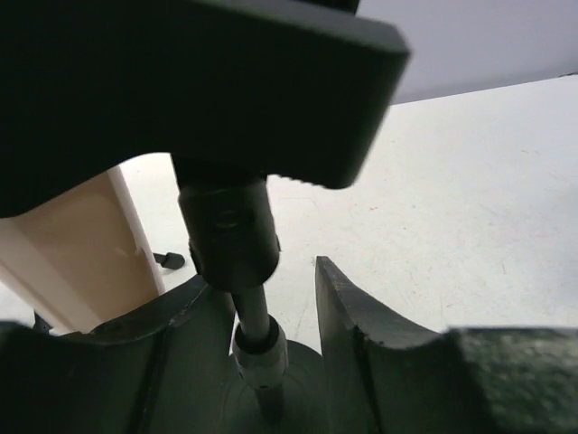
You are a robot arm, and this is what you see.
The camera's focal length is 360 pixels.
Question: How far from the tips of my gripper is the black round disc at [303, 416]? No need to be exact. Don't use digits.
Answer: sixteen centimetres

